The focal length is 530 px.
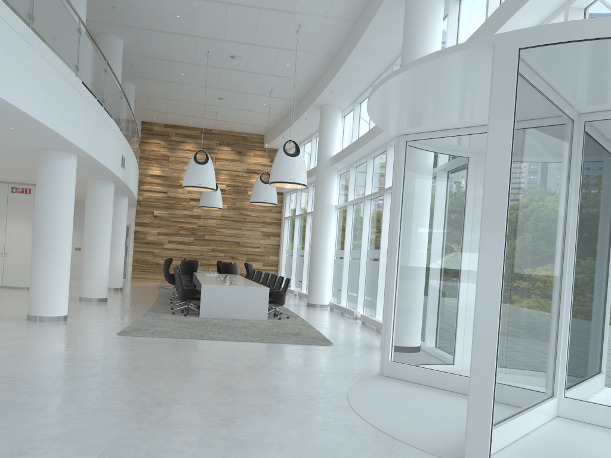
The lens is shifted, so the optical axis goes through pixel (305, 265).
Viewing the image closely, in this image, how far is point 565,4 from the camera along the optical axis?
216 inches

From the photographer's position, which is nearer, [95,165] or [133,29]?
[95,165]

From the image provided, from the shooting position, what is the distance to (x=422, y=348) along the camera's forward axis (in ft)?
21.5

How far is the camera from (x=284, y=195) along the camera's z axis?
23.0 metres

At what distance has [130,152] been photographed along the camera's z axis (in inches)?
570

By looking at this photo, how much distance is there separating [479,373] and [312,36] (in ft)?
35.1

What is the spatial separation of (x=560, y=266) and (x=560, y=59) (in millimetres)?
1427

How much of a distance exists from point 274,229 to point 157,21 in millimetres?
11886

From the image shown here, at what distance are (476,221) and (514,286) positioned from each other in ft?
8.31

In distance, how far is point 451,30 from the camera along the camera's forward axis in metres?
9.10

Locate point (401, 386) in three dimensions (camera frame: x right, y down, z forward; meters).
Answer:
(1.16, 1.45, 6.35)

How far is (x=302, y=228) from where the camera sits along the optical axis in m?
21.1

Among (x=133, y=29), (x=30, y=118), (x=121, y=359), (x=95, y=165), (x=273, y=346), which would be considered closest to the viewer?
(x=121, y=359)

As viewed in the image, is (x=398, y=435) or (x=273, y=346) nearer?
(x=398, y=435)

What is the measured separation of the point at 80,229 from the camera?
71.0ft

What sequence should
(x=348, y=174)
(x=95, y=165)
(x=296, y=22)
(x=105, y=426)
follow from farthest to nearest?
(x=348, y=174) → (x=296, y=22) → (x=95, y=165) → (x=105, y=426)

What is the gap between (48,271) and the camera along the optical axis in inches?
373

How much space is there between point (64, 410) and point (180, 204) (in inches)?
728

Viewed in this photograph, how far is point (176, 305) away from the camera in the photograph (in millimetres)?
12691

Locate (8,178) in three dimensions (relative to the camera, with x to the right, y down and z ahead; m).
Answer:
(-8.19, -2.40, 14.57)

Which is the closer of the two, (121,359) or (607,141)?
(607,141)

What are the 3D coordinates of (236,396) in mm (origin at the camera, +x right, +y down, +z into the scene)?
(-702, 1337, 5386)

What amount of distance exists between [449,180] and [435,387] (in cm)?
250
